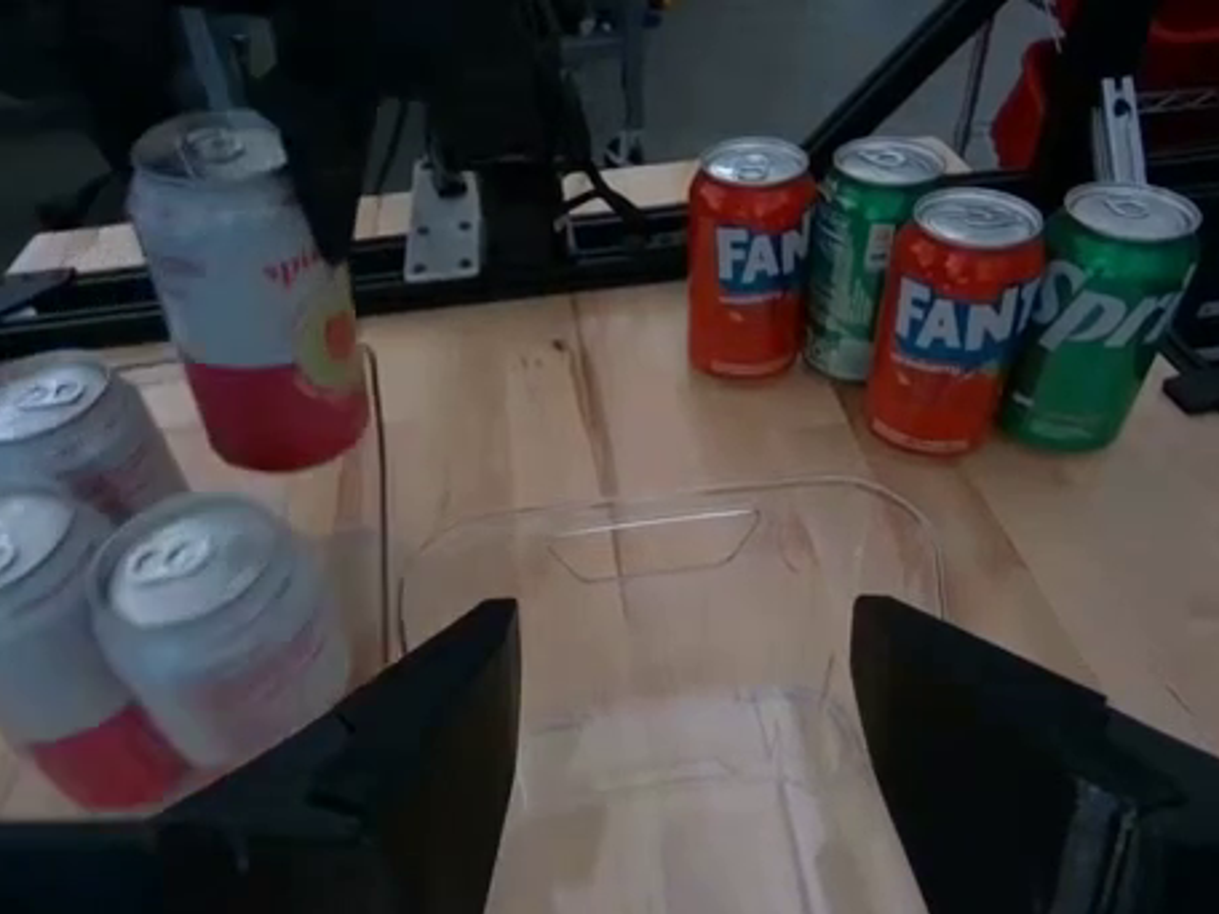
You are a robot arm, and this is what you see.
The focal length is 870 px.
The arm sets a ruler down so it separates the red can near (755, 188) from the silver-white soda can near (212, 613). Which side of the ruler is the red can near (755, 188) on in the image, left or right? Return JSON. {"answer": "right"}
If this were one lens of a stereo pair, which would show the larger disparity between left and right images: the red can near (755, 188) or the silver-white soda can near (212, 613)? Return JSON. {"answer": "the silver-white soda can"}
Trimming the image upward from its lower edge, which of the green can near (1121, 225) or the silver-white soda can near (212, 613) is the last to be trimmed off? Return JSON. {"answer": "the green can"}
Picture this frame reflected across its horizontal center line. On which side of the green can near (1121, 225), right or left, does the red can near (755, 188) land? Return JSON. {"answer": "left"}
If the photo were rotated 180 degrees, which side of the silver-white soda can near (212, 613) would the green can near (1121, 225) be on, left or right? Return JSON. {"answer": "left"}
